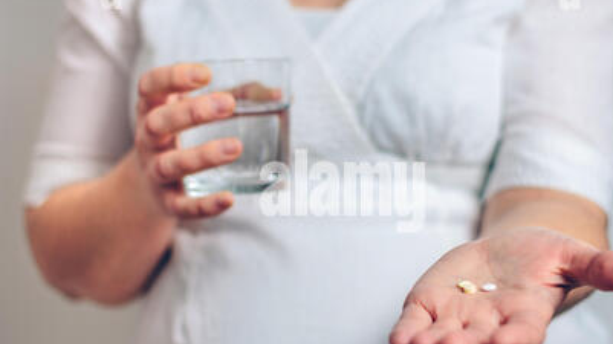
The glass of water near <245, 124> has a width of 7.3 cm.
The estimated depth of the glass of water near <245, 124> from the camera is 81.0 cm.
